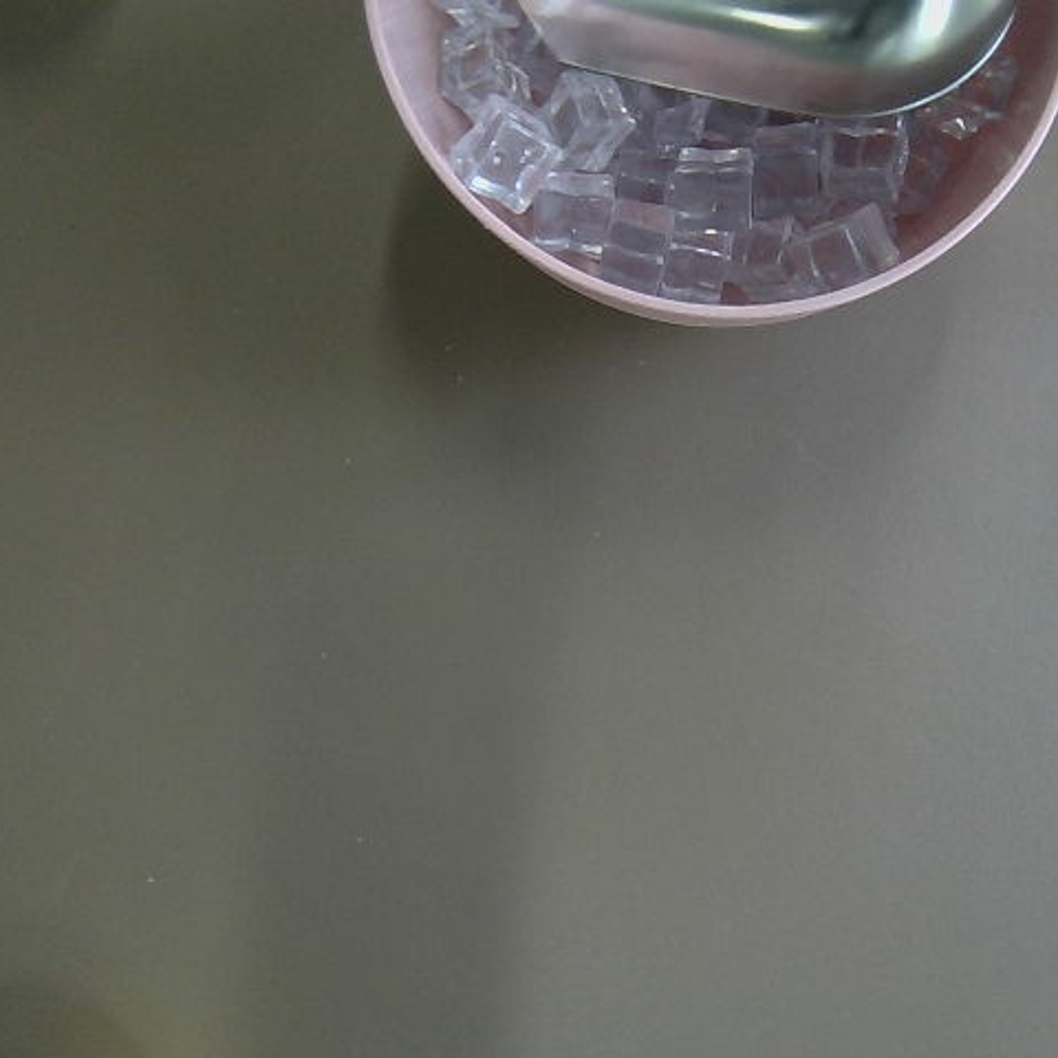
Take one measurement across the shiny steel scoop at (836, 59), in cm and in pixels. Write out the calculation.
True span ≈ 12.7 cm
Opposite edges: (558, 59), (986, 59)
Apparent span = 986 − 558 = 428 px
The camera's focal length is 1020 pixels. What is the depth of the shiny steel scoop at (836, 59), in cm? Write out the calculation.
Depth = focal length × true span / apparent span = 1020 × 12.7 / 428 = 30.3 cm
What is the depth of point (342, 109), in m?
0.37
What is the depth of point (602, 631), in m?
0.36
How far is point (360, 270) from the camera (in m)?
0.37
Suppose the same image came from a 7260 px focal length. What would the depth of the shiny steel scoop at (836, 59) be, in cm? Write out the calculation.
Depth = focal length × true span / apparent span = 7260 × 12.7 / 428 = 215.4 cm
